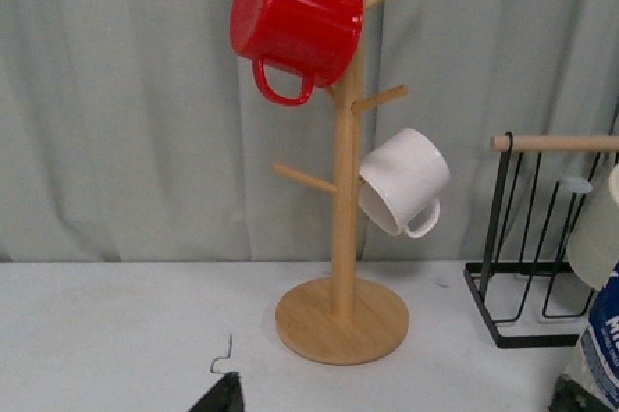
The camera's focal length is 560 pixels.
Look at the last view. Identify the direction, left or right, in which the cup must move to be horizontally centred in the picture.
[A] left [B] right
[A]
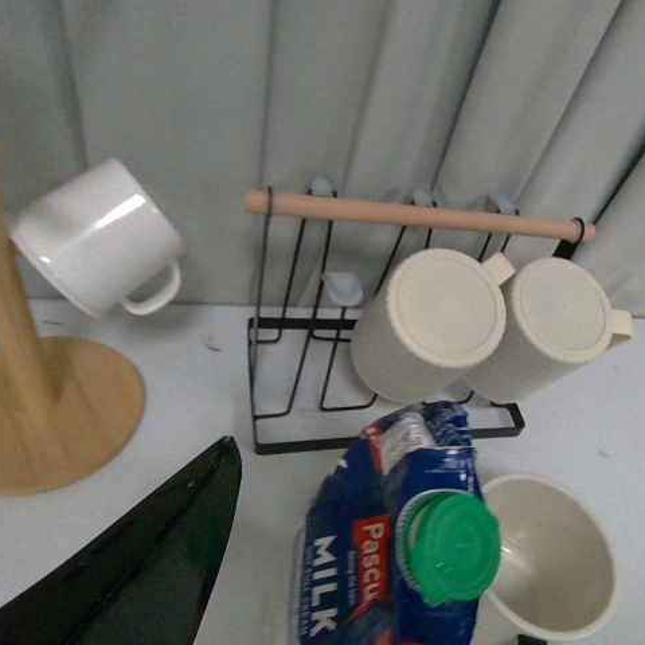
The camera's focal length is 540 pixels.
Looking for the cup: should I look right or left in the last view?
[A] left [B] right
[A]
